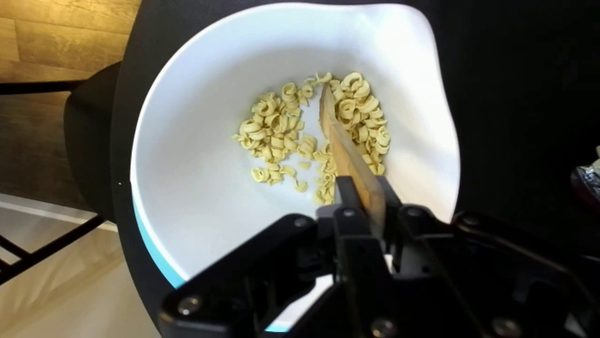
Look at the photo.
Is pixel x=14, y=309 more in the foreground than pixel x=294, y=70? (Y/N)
N.
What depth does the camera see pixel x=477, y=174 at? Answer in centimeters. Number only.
42.1
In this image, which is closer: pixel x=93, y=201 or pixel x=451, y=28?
pixel x=451, y=28
